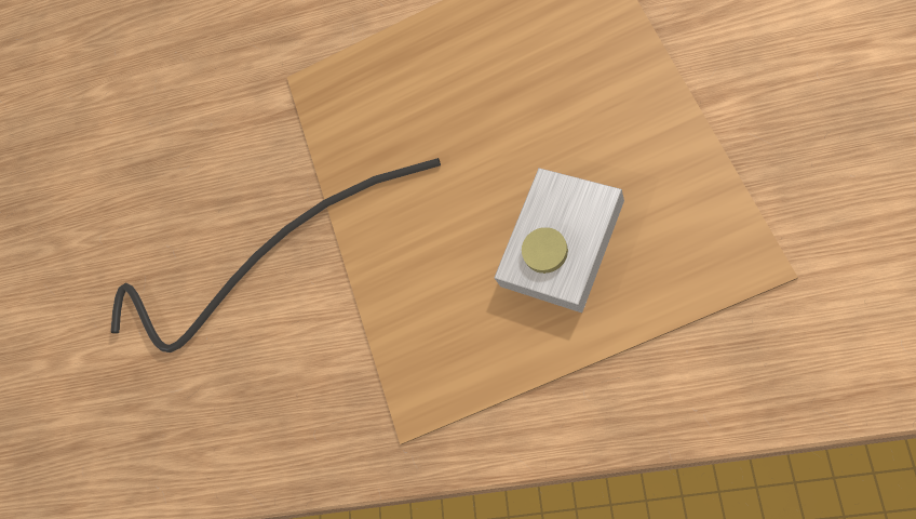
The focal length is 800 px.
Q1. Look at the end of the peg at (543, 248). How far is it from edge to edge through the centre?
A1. ~1 inch

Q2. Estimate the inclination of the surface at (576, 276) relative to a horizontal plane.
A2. ~0°

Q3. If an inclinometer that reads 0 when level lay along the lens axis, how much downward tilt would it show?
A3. ~64°

